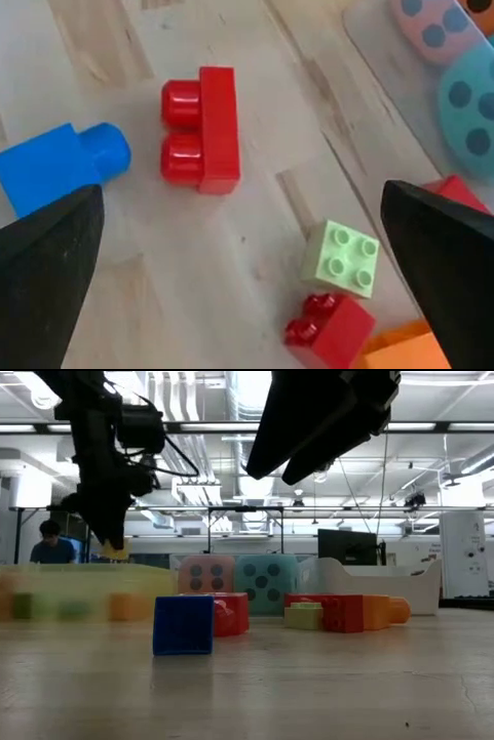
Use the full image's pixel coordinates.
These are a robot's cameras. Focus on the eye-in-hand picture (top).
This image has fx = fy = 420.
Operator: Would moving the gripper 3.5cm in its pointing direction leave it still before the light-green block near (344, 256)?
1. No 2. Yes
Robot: 2
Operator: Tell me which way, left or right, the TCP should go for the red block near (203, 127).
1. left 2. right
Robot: 1
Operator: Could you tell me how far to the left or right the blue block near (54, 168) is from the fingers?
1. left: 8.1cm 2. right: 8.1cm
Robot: 1
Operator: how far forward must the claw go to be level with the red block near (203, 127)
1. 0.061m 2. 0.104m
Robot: 2
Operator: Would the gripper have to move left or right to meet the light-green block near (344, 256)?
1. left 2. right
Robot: 2
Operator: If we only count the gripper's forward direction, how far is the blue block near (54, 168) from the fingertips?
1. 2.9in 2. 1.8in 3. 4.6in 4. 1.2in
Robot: 1
